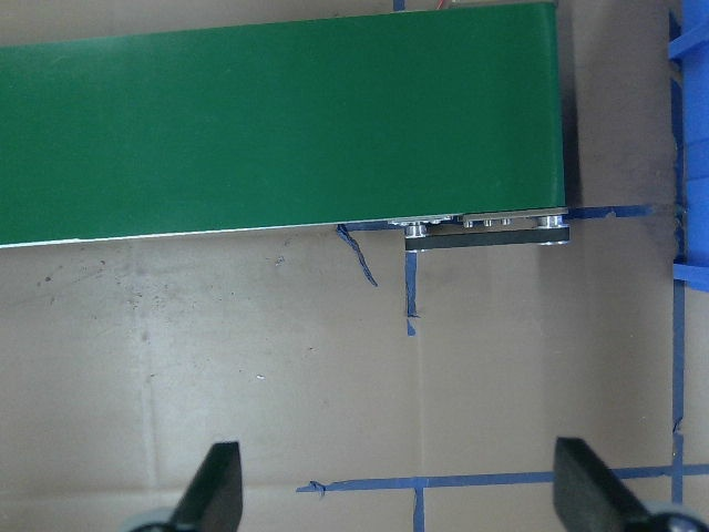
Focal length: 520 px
Q1. Give me the depth of the point at x=653, y=376.
A1. 46.4 cm

Q2. Identify the one closer to the camera: the point at x=41, y=470 or the point at x=357, y=173.
A2. the point at x=357, y=173

Q3. Give me the range from the camera to the point at x=285, y=446.
A3. 47.6 cm

Q4. Tell me: the point at x=404, y=185 or the point at x=629, y=217, which is nearer the camera?
A4. the point at x=404, y=185

Q5. How far is the point at x=565, y=427 from me, looking through this camera?
A5. 47.0 cm

Q6. Any idea how far the point at x=565, y=427 is from the point at x=357, y=173?
A6. 30.0 cm

